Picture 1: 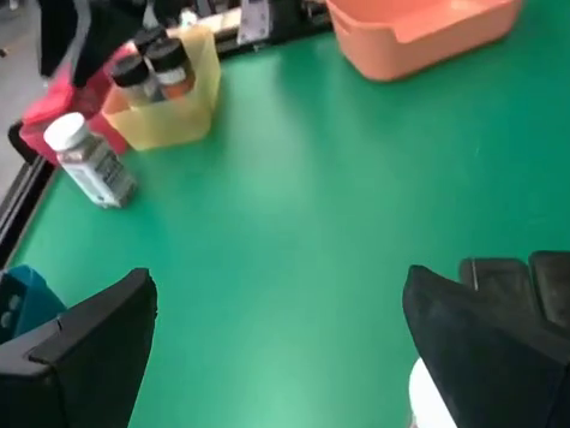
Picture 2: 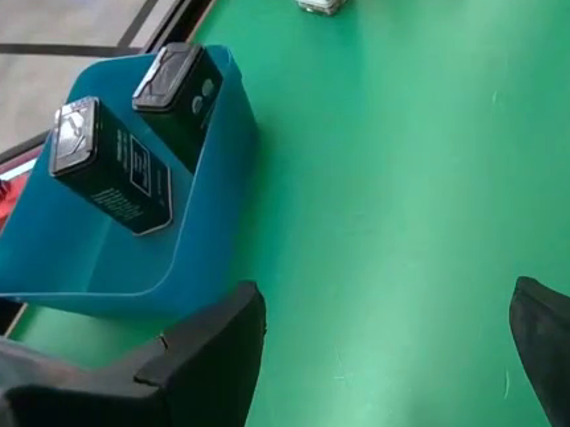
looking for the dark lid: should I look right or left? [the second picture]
left
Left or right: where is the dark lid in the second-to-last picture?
left
